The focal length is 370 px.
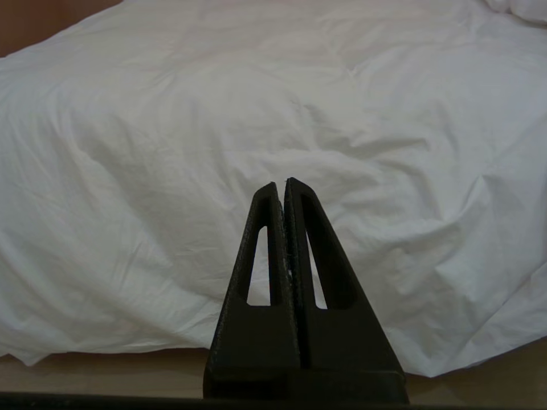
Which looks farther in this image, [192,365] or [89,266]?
[192,365]

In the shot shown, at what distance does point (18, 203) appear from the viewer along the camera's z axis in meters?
0.525

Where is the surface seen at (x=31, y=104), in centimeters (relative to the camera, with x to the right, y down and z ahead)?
(-35.7, -14.8, 52.5)

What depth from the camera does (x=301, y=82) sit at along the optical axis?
1.787 feet

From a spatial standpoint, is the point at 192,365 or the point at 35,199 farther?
the point at 192,365

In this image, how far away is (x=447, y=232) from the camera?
492mm

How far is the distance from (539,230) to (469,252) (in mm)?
82

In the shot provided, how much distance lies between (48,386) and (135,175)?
564 millimetres

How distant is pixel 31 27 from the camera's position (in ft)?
6.676

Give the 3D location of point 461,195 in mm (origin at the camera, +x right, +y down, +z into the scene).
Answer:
(242, -12, 496)

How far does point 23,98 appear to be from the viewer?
533 millimetres

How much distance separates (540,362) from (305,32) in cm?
85.5

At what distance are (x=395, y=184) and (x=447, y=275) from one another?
136 mm

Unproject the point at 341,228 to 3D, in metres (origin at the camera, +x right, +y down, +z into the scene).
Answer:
(0.093, 0.032, 0.523)

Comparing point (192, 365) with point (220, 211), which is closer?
point (220, 211)

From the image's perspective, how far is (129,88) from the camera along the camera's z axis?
0.539m

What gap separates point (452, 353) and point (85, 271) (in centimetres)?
52.9

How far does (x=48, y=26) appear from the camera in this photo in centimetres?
218.6

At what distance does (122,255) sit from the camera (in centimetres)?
53.5

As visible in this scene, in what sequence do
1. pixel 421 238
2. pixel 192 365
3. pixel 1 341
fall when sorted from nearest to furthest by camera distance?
pixel 421 238, pixel 1 341, pixel 192 365

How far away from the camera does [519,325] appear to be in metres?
0.450

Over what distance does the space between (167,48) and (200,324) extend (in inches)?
20.31

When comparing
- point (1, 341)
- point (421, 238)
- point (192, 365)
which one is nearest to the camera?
point (421, 238)
